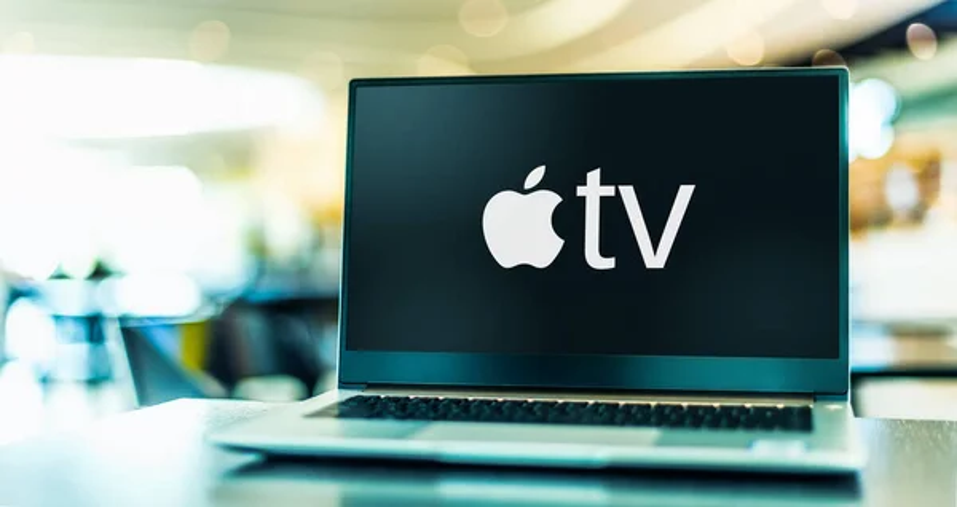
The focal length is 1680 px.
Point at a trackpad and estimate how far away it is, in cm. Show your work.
Pixel: (538, 432)
Endpoints: (413, 436), (656, 436)
Span in pixels = 656 − 413 = 243 px
True span ≈ 12.1 cm
Distance = focal length × true span / span in pixels = 1680 × 12.1 / 243 = 83.7 cm
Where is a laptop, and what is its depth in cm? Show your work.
Pixel: (589, 275)
Endpoints: (211, 437), (847, 246)
Span in pixels = √((847 − 211)² + (437 − 246)²) = 664 px
True span ≈ 39.2 cm
Distance = focal length × true span / span in pixels = 1680 × 39.2 / 664 = 99.2 cm
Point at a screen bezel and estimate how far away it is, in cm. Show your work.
Pixel: (606, 364)
Endpoints: (338, 321), (846, 282)
Span in pixels = √((846 − 338)² + (321 − 282)²) = 509 px
True span ≈ 30.0 cm
Distance = focal length × true span / span in pixels = 1680 × 30.0 / 509 = 99.0 cm
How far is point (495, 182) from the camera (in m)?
1.012
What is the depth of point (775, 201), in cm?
97.9
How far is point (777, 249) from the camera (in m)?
0.973
